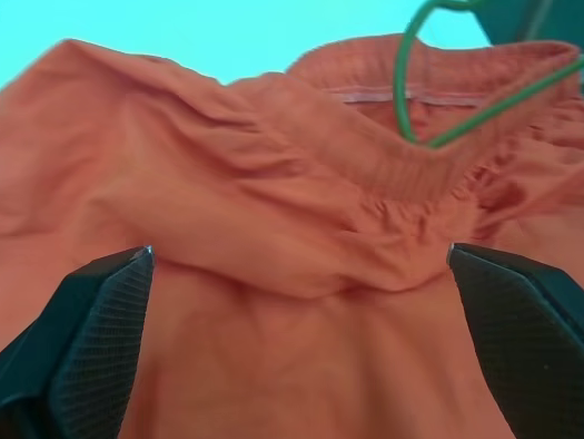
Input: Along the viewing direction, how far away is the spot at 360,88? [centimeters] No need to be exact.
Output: 21 centimeters
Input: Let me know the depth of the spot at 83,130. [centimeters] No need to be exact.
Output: 19 centimeters
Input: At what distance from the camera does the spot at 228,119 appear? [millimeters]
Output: 178 millimeters
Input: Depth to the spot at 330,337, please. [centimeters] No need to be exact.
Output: 16 centimeters
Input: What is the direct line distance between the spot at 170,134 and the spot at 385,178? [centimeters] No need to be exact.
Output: 9 centimeters
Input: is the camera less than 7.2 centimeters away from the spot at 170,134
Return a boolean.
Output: False
